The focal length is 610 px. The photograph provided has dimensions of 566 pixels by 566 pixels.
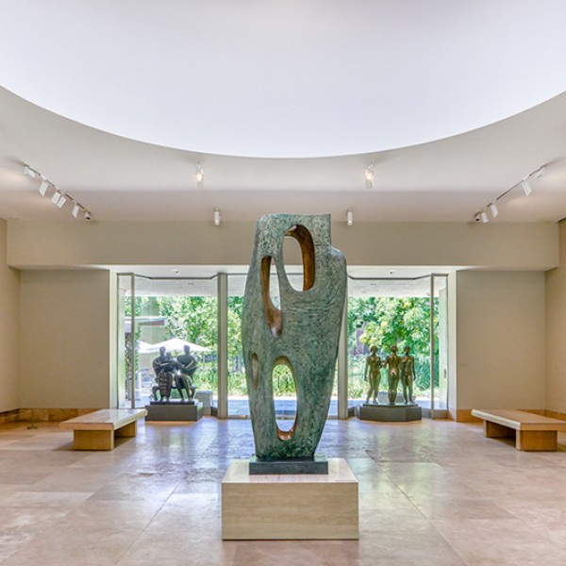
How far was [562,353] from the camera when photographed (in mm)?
10938

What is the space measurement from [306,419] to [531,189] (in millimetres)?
5763

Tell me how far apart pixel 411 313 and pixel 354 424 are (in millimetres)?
2817

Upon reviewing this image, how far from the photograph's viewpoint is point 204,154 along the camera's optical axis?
305 inches

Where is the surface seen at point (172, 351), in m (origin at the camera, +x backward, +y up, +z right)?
(-12.84, -1.43, -2.32)

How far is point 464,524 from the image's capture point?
5.04 metres

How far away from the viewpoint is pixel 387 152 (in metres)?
7.65

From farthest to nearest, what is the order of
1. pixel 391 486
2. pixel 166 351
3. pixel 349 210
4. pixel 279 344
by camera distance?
pixel 166 351 → pixel 349 210 → pixel 391 486 → pixel 279 344

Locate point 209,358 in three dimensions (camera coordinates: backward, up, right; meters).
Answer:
(-12.70, -1.57, -1.51)

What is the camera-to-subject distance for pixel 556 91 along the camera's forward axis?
19.7 ft

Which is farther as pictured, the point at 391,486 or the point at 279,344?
the point at 391,486

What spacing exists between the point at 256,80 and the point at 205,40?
2.99 feet

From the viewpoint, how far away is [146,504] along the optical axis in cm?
567

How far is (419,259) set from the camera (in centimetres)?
1102

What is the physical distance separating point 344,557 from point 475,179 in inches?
241

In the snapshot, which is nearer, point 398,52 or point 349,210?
point 398,52

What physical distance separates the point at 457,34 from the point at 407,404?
7.38 meters

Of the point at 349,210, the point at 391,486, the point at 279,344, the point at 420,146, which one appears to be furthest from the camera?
the point at 349,210

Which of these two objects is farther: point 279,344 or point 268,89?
point 268,89

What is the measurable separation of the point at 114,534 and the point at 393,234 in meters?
7.59

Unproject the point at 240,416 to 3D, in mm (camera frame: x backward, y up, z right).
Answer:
(-12203, -2653, -853)

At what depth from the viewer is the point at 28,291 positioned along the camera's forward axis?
11727 millimetres

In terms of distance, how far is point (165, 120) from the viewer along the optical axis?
7582 mm
